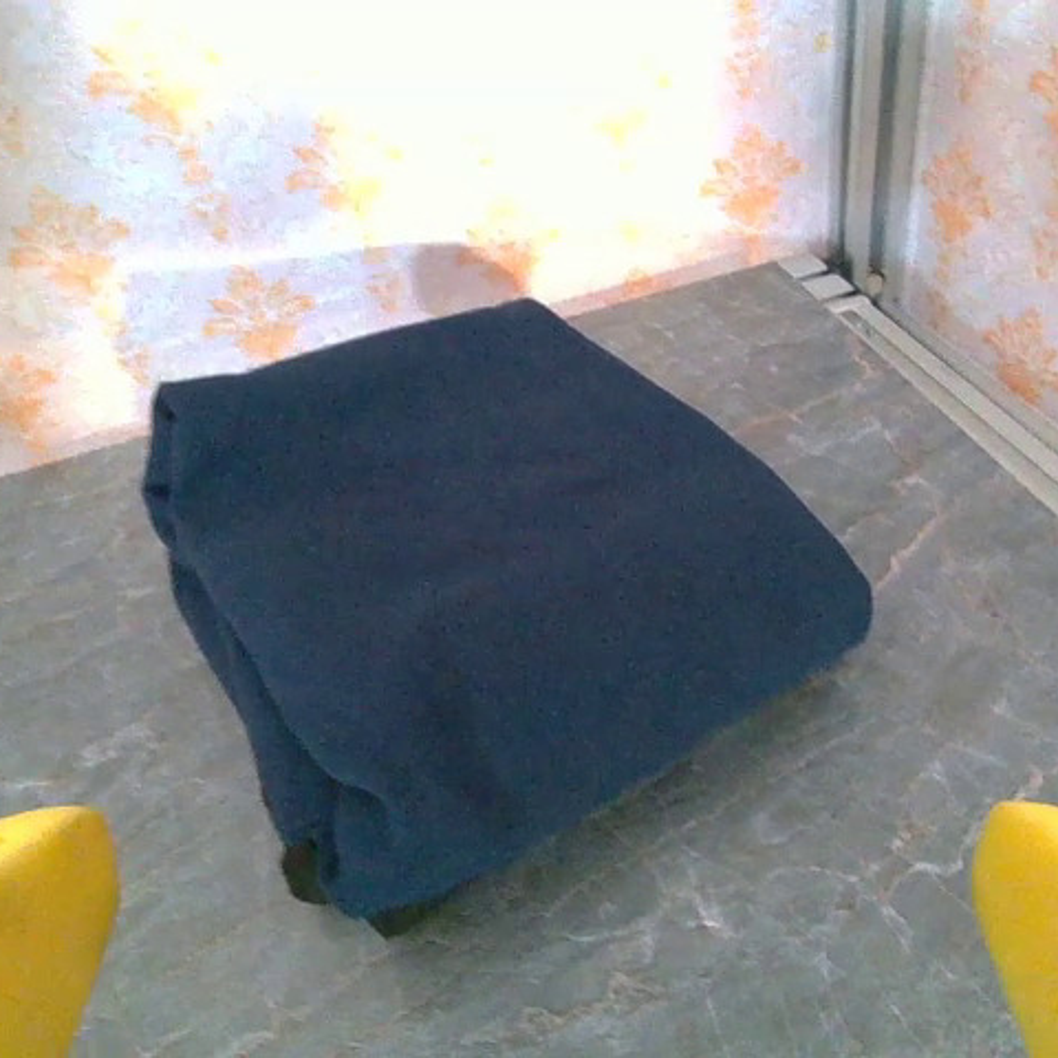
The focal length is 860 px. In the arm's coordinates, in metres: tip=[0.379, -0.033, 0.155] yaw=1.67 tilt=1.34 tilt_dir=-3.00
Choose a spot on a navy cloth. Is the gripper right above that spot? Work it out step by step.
Navy cloth: pixel (483, 574)
Going straight down, the gripper lands: below the picture
Error right in the picture ≈ -0.033 m
Error up in the picture ≈ 0.136 m
Picture right, in the arm's axes = (cos(yaw), sin(yaw)) = (cos(1.67), sin(1.67)) = (-0.099, 0.995)
Picture up, in the arm's axes = (-sin(yaw), cos(yaw)) = (-0.995, -0.099)
Move = error right × picture right + error up × picture up = -0.033 × (-0.099, 0.995) + 0.136 × (-0.995, -0.099) = (-0.132, -0.046) m
New position = tip + move = (0.379, -0.033) + (-0.132, -0.046) = (0.247, -0.079) m
Distance to move = √((-0.132)² + (-0.046)²) = 0.140 m
Lined up (within 0.02 m)? 0.140 ≥ 0.02, so no
